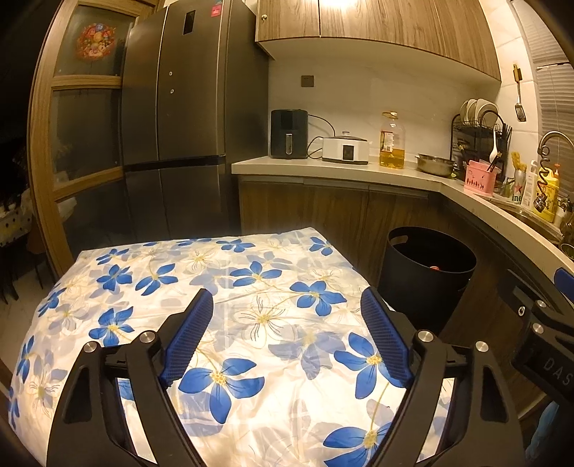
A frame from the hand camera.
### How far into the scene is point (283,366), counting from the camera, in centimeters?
Maybe 24.9 centimeters.

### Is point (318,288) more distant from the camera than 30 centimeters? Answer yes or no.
yes

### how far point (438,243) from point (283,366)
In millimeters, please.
Just about 490 millimeters.

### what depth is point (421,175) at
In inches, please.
Roughly 37.4 inches from the viewpoint.

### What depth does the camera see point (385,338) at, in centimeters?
I'd estimate 7.8 centimeters.

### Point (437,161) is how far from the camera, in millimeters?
Looks like 1028 millimeters.

